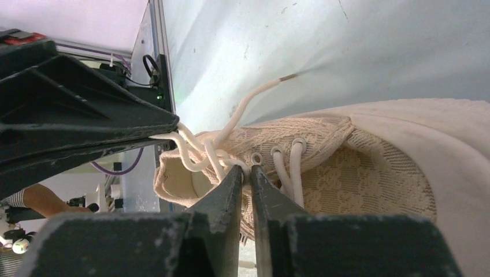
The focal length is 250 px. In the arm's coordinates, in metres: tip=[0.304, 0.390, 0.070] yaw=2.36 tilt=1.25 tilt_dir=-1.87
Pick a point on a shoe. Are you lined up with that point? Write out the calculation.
Shoe: at (386, 157)
Where the gripper would land if it went straight down: (245, 168)
Gap right in the image ≈ 0.076 m
Gap up in the image ≈ 0.005 m
Image right, in the arm's axes = (cos(yaw), sin(yaw)) = (cos(2.36), sin(2.36)) = (-0.710, 0.704)
Image up, in the arm's axes = (-sin(yaw), cos(yaw)) = (-0.704, -0.710)
Move = gap right × image right + gap up × image up = 0.076 × (-0.710, 0.704) + 0.005 × (-0.704, -0.710) = (-0.057, 0.050) m
Target = tip + move = (0.304, 0.390) + (-0.057, 0.050) = (0.247, 0.440) m
Length of the move = √((-0.057)² + 0.050²) = 0.076 m
Lined up (within 0.02 m)? 0.076 ≥ 0.02, so no
